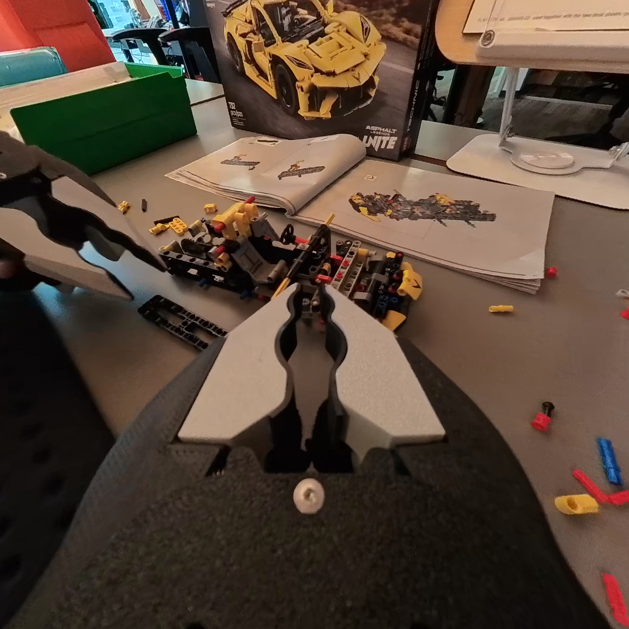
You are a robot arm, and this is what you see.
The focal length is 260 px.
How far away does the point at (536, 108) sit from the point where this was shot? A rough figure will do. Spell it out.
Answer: two hundred thirty-six centimetres
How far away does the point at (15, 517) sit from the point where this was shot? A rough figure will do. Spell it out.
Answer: thirteen centimetres
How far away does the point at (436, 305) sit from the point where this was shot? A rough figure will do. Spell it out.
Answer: twenty-three centimetres
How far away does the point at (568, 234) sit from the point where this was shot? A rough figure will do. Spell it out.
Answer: twenty-eight centimetres
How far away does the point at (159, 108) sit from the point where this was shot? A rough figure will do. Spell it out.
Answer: forty-eight centimetres
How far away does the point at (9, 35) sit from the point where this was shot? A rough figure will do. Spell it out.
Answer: eighty-eight centimetres
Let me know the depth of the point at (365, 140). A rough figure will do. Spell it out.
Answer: forty-two centimetres
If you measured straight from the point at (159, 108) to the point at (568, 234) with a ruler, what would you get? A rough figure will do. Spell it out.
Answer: sixty-five centimetres
